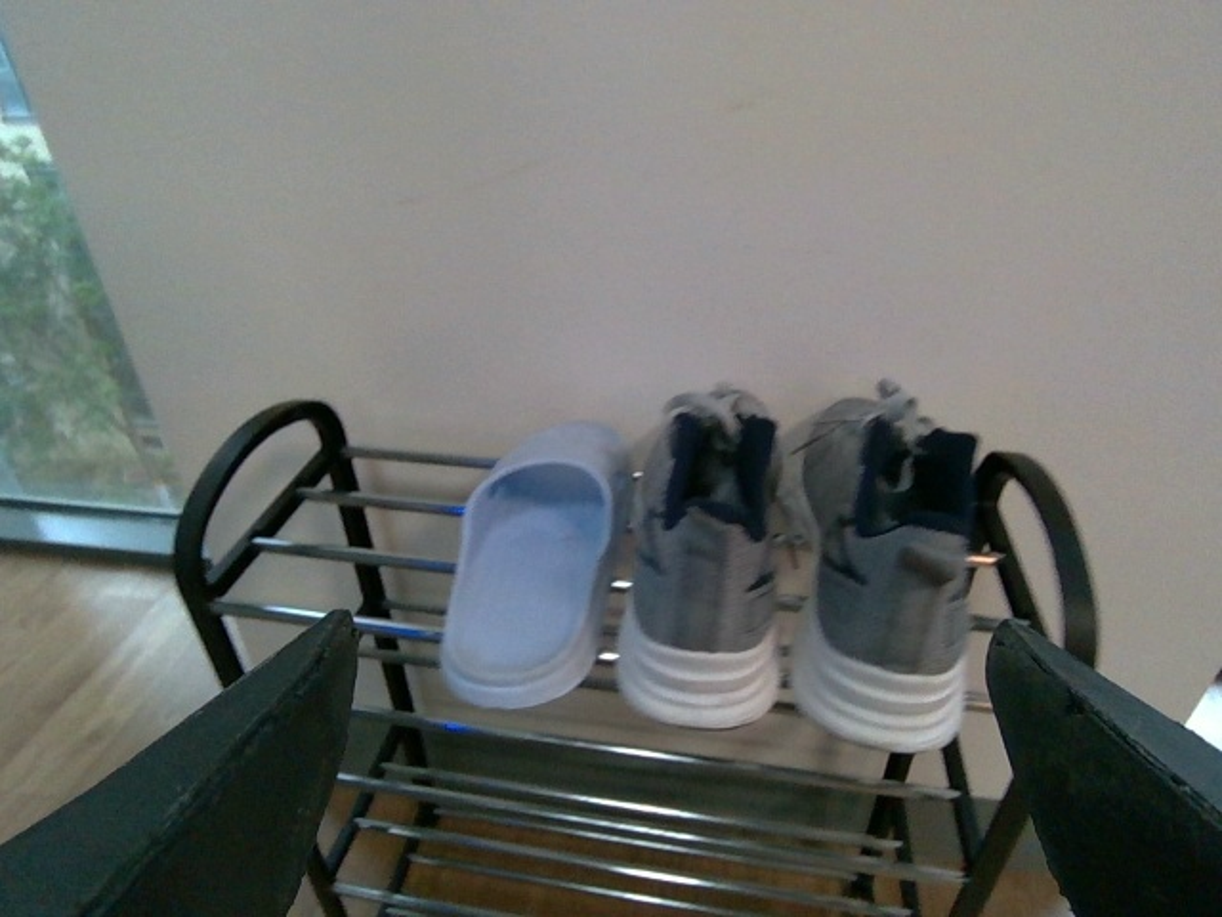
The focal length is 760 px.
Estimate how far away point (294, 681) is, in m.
0.08
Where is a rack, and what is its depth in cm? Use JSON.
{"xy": [430, 822], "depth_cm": 85.6}
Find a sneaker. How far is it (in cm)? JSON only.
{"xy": [697, 667], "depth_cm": 37.1}
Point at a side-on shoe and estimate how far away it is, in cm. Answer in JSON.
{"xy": [545, 520], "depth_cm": 46.4}
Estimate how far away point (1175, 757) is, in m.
0.07
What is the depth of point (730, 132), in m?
0.47
